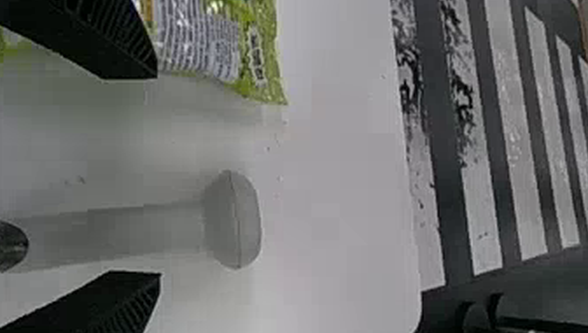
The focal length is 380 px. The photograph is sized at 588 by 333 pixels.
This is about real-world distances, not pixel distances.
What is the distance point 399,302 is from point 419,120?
1688mm

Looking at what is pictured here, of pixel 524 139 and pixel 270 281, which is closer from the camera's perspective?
pixel 270 281

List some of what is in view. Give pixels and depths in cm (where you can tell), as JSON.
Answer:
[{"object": "green bag", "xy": [256, 56], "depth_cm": 32.1}, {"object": "scanner", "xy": [231, 219]}]

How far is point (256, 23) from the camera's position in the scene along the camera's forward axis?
32.0 centimetres

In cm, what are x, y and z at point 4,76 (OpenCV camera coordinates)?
(-17.5, -5.4, 22.9)

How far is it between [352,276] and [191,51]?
271 millimetres

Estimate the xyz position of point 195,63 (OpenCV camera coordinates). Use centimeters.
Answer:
(-6.9, -7.2, 26.7)

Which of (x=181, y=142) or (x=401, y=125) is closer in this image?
(x=181, y=142)

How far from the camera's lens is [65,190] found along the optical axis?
0.790ft

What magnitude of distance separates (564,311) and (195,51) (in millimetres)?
3780

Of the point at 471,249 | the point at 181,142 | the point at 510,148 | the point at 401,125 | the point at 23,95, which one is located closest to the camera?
the point at 23,95

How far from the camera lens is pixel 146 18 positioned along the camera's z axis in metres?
0.238

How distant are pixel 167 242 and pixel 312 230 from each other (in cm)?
14.8

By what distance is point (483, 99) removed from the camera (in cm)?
259.9

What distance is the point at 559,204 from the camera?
3.323 meters

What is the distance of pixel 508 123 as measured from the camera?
2823 mm

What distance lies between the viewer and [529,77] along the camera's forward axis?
332.1 cm

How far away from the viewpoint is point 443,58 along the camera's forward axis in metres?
2.297
